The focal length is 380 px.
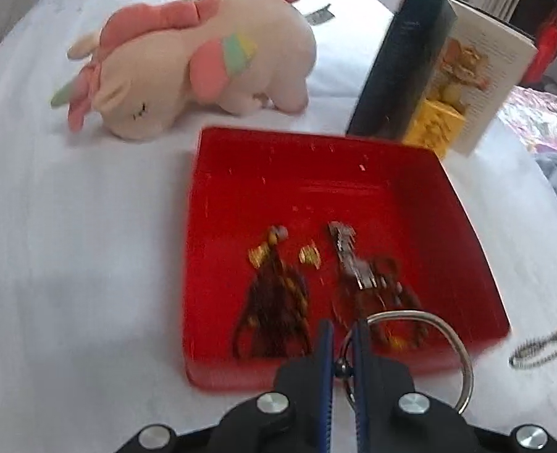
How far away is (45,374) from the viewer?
24.4cm

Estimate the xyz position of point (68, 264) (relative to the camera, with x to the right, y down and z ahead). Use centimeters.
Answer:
(-19.3, 3.2, 30.7)

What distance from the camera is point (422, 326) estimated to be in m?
0.316

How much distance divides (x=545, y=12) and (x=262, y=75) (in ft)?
7.607

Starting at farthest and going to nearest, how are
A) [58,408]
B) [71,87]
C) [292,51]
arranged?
[292,51] > [71,87] > [58,408]

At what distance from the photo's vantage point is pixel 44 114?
16.75 inches

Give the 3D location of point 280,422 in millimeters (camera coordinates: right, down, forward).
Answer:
(-1, 42, 74)

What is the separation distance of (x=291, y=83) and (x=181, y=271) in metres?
0.269

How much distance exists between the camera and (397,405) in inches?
2.87

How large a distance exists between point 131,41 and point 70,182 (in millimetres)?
158

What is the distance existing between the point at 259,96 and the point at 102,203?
0.772 ft

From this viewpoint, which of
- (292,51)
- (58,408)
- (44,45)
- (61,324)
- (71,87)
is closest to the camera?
(58,408)

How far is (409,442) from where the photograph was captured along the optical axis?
65 millimetres

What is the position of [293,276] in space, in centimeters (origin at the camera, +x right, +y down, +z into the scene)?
(1.2, 4.4, 33.3)

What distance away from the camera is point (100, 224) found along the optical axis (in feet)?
1.109

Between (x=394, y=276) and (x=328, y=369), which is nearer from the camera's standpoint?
(x=328, y=369)

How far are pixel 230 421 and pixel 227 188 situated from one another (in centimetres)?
33.1

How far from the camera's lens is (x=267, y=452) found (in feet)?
0.224

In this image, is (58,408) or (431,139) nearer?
(58,408)

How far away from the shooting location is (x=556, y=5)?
153.6 centimetres

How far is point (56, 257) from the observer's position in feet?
1.013

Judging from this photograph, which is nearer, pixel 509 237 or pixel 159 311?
pixel 159 311

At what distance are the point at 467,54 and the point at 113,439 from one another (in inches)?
20.68
